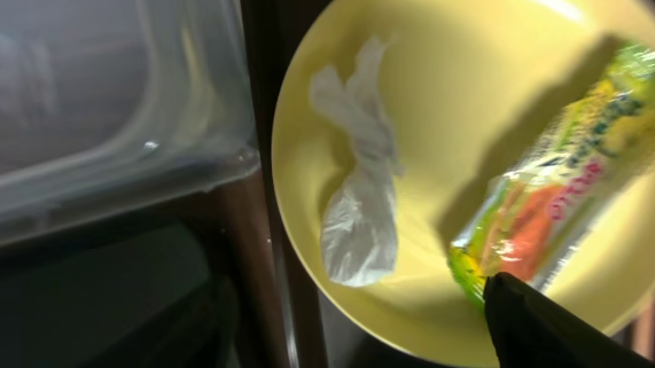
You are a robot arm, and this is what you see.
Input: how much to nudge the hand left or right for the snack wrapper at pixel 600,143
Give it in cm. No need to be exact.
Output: My estimate is 11 cm right.
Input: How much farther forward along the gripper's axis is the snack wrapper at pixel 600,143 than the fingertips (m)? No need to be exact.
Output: Looks like 0.08 m.
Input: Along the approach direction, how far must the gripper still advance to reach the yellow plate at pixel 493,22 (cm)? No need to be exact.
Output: Around 12 cm forward.
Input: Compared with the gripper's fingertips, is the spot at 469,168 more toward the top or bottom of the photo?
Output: The spot at 469,168 is nearer the top of the photo than the gripper's fingertips.
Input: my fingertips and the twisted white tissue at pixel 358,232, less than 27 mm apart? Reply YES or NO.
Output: NO
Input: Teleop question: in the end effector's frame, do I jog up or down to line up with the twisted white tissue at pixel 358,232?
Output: Shift down.
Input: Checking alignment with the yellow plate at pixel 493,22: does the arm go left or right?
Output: Should be right.
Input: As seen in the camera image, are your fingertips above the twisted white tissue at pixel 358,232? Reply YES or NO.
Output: NO.
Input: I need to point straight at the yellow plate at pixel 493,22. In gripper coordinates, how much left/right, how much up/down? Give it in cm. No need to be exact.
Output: Move 7 cm right and 5 cm up.
